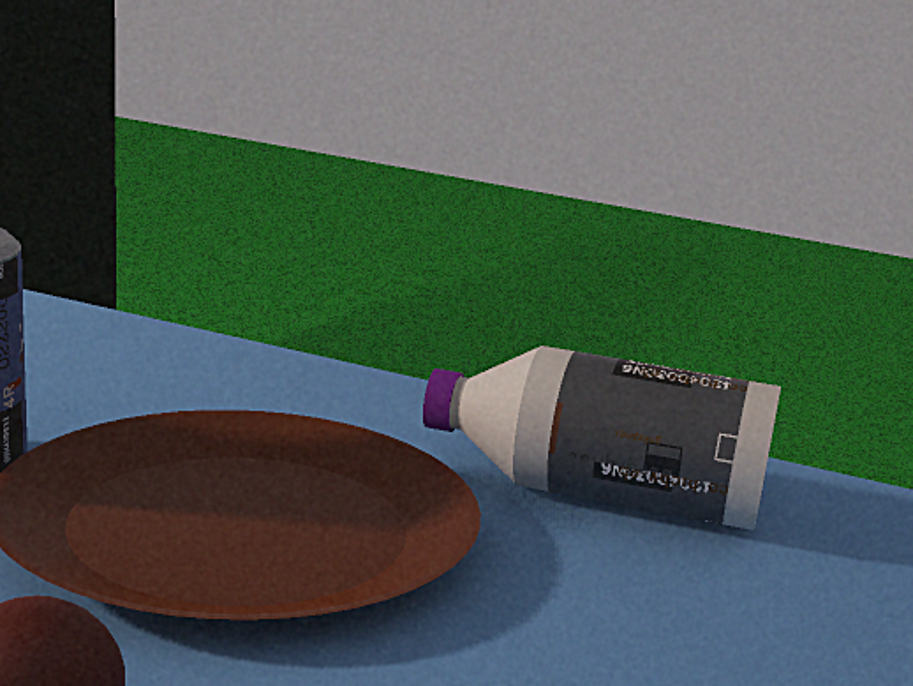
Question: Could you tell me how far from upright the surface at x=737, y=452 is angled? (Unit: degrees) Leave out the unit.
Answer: 22

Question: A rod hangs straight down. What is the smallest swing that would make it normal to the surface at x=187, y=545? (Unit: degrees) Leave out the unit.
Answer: 0

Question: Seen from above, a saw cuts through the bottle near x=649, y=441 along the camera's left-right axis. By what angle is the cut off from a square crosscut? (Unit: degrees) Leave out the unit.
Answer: 76

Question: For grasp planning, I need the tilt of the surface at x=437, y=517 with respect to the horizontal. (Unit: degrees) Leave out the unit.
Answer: 23

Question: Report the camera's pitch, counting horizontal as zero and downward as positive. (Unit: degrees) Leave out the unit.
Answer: 18

